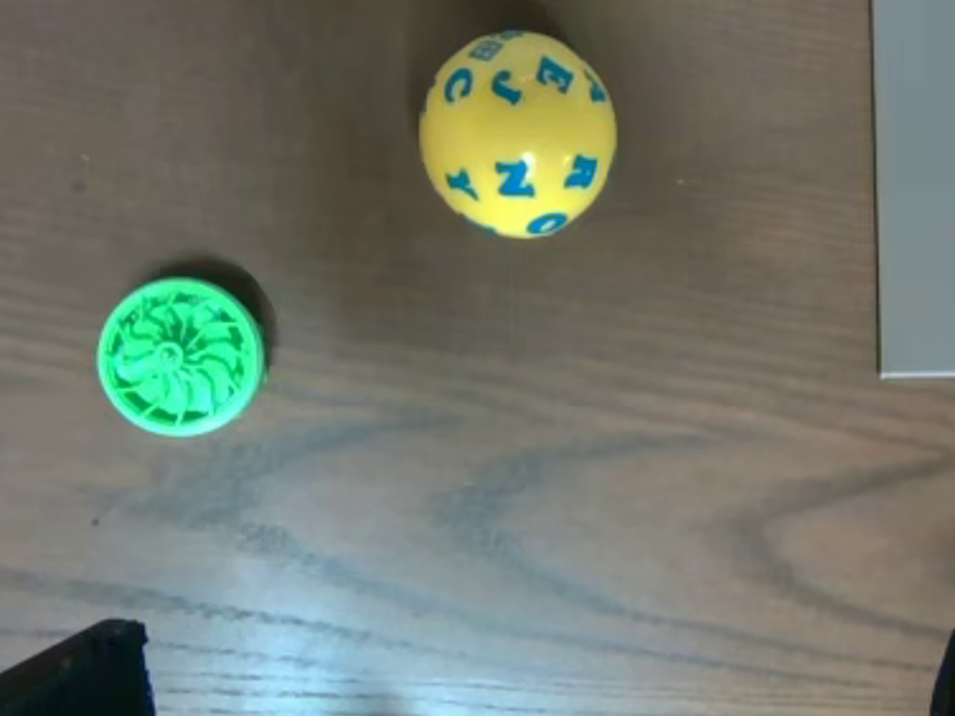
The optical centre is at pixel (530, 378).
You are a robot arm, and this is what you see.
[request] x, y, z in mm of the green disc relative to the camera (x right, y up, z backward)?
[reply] [-114, 9, -267]
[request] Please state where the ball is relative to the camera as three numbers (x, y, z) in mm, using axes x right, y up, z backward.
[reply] [-5, 76, -247]
